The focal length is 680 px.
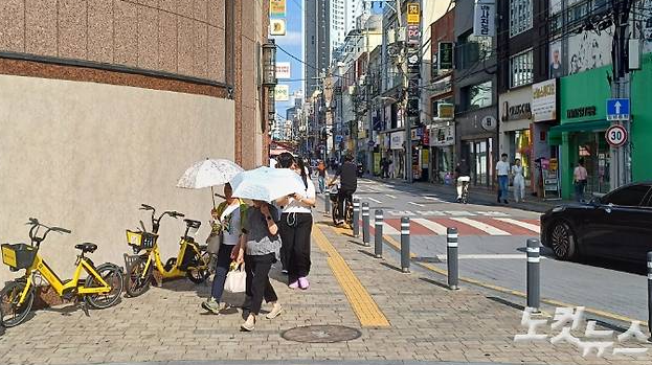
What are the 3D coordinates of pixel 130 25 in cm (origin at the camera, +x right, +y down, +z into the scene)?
(-284, -228, 985)

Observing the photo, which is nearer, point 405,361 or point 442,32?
point 405,361

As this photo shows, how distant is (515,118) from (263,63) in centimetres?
1734

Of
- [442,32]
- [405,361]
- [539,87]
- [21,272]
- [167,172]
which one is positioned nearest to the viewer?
[405,361]

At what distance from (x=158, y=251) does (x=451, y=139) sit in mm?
39723

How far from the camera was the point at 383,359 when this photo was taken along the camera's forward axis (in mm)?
6468

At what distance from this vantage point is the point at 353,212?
702 inches

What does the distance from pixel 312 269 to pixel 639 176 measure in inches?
628

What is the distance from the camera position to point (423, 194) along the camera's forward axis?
36.8m

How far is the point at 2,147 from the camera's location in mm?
7997

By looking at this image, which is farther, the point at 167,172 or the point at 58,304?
the point at 167,172

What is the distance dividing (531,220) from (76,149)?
15.6 meters

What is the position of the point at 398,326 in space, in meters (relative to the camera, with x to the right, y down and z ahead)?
(0.82, 1.64, 7.75)

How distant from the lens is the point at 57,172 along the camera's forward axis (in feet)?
28.2

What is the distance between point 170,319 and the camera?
8.16 meters

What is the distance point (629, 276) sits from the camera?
11.4 m

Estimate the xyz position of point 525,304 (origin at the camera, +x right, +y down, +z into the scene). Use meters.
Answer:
(2.58, 1.58, 8.84)

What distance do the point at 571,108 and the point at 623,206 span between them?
1764 centimetres

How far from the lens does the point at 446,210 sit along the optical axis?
25.0 m

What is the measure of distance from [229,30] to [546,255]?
7785 millimetres

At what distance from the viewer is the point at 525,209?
25540 millimetres

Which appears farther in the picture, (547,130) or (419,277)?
(547,130)

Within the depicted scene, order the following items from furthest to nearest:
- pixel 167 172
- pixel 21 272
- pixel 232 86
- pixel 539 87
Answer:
pixel 539 87
pixel 232 86
pixel 167 172
pixel 21 272
